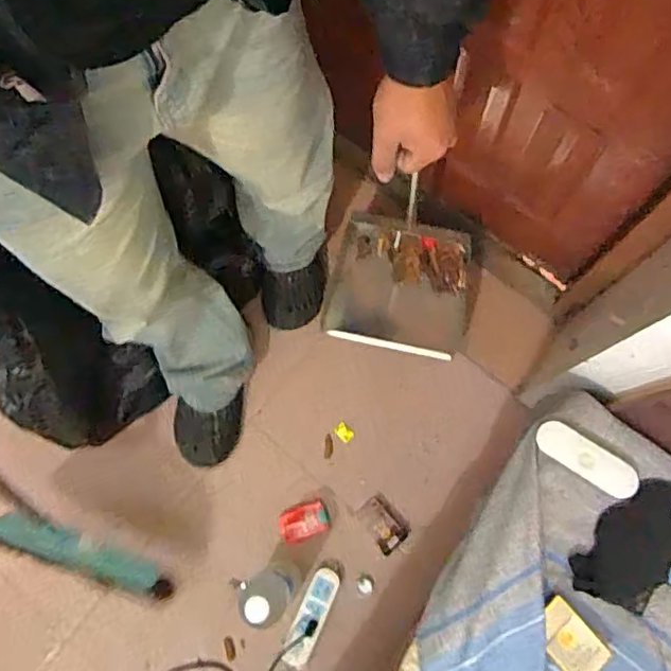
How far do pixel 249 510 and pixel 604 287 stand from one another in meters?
0.770

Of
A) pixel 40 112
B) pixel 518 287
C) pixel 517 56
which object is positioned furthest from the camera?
pixel 518 287

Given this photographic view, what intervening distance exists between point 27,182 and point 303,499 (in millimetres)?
801

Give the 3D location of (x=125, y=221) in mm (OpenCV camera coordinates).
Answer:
(-231, -130, 688)

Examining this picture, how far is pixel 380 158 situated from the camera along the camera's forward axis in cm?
58.6

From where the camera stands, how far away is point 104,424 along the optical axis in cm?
109.7

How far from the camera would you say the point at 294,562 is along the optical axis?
1.149m

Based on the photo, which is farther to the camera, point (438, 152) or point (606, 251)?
point (606, 251)

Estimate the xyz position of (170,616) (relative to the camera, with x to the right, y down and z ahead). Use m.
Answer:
(-0.288, 0.493, 1.154)

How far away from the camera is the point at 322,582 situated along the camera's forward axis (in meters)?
1.123

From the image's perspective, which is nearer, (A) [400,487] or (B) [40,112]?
(B) [40,112]

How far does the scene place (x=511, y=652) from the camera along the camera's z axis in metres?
0.701

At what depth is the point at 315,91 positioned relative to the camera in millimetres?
725

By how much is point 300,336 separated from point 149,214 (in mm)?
529

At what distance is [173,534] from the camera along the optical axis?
119.5 cm

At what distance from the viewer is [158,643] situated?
1151mm

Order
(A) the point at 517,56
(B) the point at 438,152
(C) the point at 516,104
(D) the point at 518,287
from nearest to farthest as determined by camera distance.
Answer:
(B) the point at 438,152 < (A) the point at 517,56 < (C) the point at 516,104 < (D) the point at 518,287

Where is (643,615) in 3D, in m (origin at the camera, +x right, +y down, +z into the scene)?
(0.372, 0.334, 0.725)

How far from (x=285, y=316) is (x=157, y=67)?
0.697 metres

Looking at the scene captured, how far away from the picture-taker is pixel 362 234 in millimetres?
1200

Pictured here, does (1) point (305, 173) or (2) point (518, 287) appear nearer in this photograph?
(1) point (305, 173)

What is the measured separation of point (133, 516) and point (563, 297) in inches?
36.18

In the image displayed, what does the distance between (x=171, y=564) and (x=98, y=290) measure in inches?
25.84
